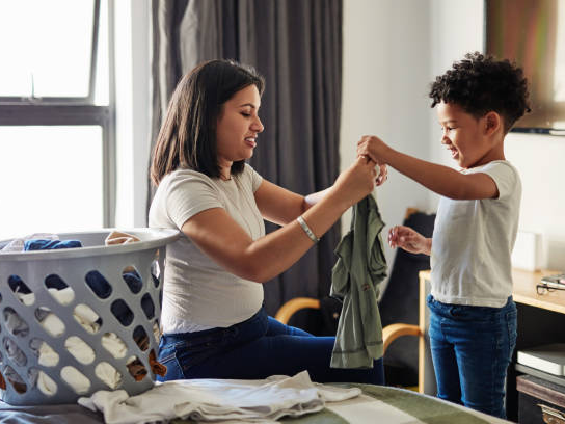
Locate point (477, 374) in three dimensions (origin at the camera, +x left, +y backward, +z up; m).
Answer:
(-0.46, -1.74, -0.38)

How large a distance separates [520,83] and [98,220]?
198cm

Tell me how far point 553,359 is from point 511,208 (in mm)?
740

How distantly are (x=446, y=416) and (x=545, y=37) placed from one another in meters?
1.80

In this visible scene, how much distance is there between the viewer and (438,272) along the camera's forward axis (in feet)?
6.03

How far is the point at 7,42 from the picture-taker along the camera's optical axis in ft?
9.71

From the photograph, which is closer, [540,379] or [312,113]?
[540,379]

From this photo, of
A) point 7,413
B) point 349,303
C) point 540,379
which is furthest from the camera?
point 540,379

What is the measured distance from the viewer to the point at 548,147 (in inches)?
107

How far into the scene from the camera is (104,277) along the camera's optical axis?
1.29m

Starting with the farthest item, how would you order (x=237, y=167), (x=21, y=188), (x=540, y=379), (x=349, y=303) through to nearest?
(x=21, y=188) → (x=540, y=379) → (x=237, y=167) → (x=349, y=303)

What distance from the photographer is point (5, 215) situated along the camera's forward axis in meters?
2.99

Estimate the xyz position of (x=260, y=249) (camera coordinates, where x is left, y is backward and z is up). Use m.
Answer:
(0.05, -1.52, -0.08)

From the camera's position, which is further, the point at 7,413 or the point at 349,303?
the point at 349,303

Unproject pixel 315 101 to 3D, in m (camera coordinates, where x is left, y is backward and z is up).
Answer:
(-0.14, -3.15, 0.47)

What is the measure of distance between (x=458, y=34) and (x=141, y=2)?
133 cm

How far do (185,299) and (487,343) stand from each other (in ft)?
2.35

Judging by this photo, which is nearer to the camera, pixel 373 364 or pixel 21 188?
pixel 373 364

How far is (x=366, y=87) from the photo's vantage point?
3.37 m

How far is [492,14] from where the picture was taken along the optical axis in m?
2.82

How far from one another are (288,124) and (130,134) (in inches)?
25.4

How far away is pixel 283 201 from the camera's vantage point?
2.06 metres

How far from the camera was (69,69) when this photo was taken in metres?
3.10
